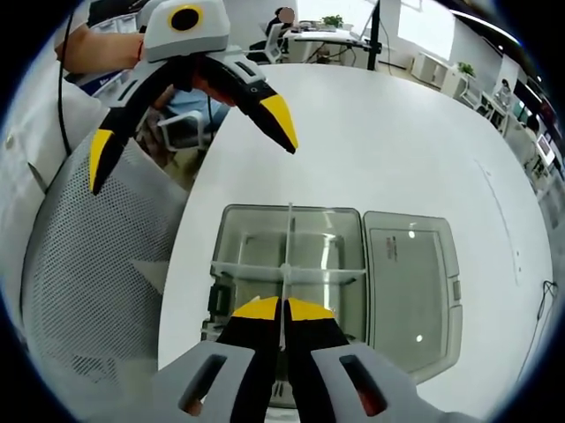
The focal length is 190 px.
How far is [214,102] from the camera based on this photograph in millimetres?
785

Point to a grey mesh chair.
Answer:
[88,265]

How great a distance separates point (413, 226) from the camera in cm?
15.3

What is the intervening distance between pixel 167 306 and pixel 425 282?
26.2 cm

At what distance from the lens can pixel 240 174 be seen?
23.4 cm

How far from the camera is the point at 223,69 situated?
114mm

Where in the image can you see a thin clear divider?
(288, 232)

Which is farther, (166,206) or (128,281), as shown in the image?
(166,206)

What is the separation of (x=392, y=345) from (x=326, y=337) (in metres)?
0.100

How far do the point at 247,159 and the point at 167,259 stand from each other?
17.3 cm

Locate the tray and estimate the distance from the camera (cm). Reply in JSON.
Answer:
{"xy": [222, 256], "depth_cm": 14.4}

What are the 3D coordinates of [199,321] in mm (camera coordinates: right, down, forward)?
(-82, 104, 148)

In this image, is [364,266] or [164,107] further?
[164,107]

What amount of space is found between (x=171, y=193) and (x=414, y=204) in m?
0.310

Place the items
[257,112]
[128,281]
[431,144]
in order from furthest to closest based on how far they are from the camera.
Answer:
1. [431,144]
2. [128,281]
3. [257,112]

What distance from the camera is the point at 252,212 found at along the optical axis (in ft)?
0.515

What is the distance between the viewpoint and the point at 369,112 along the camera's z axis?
30.2 cm

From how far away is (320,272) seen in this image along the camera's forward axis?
123mm

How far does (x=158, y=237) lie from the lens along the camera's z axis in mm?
194

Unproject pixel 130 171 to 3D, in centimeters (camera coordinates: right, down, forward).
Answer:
(-17.3, -5.0, 15.4)
